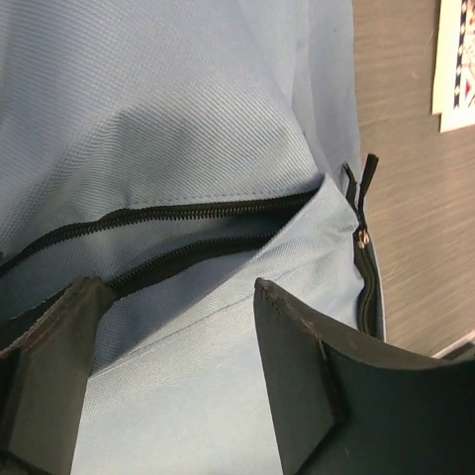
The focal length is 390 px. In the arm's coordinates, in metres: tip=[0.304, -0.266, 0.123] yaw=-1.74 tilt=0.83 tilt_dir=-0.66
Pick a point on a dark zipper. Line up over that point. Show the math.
Dark zipper: at (366, 304)
Where the gripper would land: (160, 278)
Gap right in the image ≈ 0.157 m
Gap up in the image ≈ -0.042 m
Image right, in the arm's axes = (cos(yaw), sin(yaw)) = (cos(-1.74), sin(-1.74)) = (-0.168, -0.986)
Image up, in the arm's axes = (-sin(yaw), cos(yaw)) = (0.986, -0.168)
Move = gap right × image right + gap up × image up = 0.157 × (-0.168, -0.986) + (-0.042) × (0.986, -0.168) = (-0.068, -0.148) m
New position = tip + move = (0.304, -0.266) + (-0.068, -0.148) = (0.236, -0.414) m
Distance to move = √((-0.068)² + (-0.148)²) = 0.163 m
Lined up already (within 0.02 m)? 0.163 ≥ 0.02, so no
